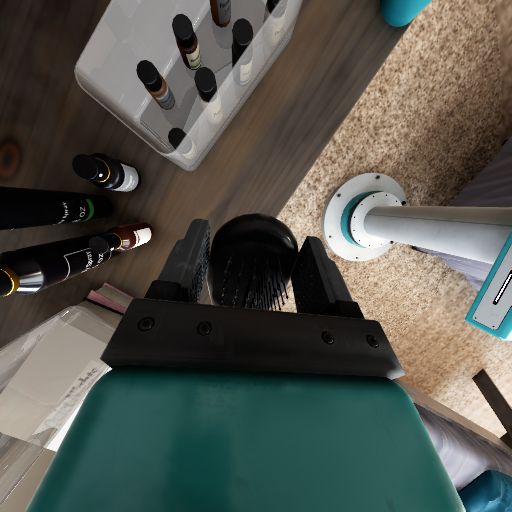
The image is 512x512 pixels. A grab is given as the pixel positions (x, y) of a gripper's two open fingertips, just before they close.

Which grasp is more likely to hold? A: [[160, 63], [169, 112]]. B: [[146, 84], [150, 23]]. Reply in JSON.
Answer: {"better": "A", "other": "finger_hits_object"}

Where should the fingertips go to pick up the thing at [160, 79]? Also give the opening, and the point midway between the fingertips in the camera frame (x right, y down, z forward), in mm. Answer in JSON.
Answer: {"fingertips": [[145, 100], [172, 77]], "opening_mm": 46, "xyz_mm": [-127, -218, 238]}

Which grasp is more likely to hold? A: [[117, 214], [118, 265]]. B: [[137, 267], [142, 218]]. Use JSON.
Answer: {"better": "A", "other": "misses"}

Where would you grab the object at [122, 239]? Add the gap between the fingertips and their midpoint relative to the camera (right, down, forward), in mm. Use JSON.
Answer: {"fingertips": [[109, 222], [126, 256]], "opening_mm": 47, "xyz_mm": [-182, -21, 240]}

